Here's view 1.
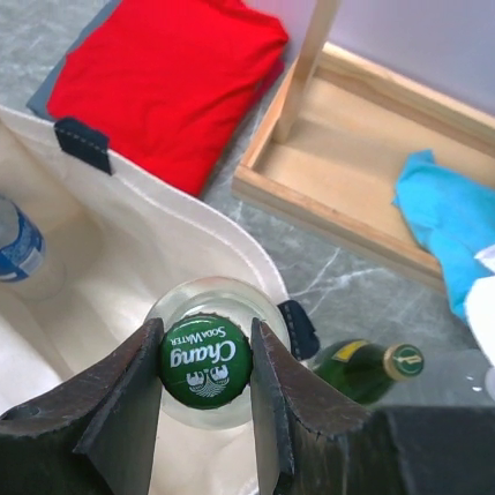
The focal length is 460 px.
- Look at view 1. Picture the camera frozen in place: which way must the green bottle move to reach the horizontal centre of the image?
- Left.
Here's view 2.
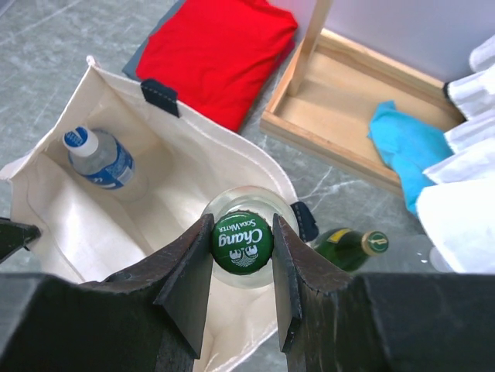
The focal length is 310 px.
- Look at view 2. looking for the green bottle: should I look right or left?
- Right.
